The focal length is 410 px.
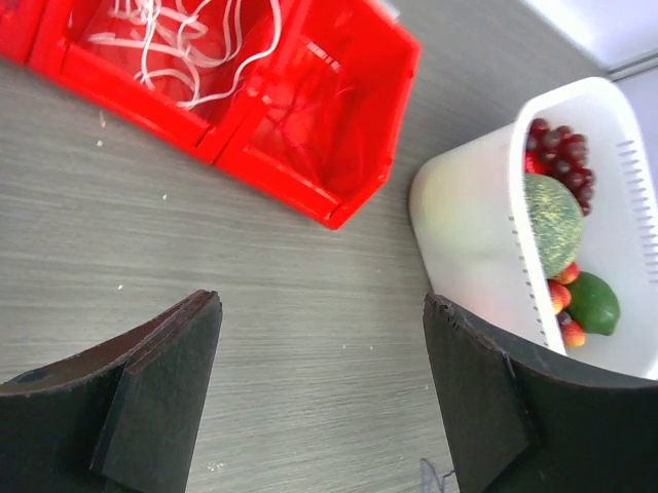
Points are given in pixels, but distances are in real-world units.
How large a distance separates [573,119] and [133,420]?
0.517m

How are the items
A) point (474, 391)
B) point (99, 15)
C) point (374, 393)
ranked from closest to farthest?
point (474, 391) → point (99, 15) → point (374, 393)

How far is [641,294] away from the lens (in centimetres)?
49.1

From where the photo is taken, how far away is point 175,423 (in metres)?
0.103

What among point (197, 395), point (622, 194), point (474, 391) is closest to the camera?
point (474, 391)

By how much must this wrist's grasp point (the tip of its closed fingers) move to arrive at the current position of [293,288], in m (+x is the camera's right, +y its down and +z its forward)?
(-0.029, 0.017, 0.208)

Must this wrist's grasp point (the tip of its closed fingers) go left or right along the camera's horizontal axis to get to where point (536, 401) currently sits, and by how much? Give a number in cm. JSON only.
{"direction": "right", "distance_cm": 3.9}

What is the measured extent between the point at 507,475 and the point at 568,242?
37.8 centimetres

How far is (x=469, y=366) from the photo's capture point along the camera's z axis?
0.328 ft

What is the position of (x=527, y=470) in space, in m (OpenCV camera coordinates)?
(0.037, 0.041, 0.074)

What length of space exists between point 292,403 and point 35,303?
8.16 inches

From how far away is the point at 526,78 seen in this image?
2.008 feet

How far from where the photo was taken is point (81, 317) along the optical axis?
26.5cm

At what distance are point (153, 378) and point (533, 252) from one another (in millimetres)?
296

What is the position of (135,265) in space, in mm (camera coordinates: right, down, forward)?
(-138, 12, 285)

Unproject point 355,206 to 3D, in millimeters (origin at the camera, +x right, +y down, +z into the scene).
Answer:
(21, -35, 336)

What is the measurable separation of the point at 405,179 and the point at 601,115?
0.758 feet

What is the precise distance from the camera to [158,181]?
298mm

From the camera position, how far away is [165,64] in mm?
303

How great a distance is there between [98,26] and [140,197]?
0.401 feet

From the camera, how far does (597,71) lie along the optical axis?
0.765 metres

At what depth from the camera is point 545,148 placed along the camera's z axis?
0.452m

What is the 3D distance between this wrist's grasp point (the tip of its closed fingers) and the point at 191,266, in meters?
0.189

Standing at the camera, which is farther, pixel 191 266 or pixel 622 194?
pixel 622 194

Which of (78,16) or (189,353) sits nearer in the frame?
(189,353)

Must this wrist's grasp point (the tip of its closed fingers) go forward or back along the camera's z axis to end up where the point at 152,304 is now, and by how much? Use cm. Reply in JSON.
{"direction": "forward", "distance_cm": 14.1}

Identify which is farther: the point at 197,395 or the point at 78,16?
the point at 78,16
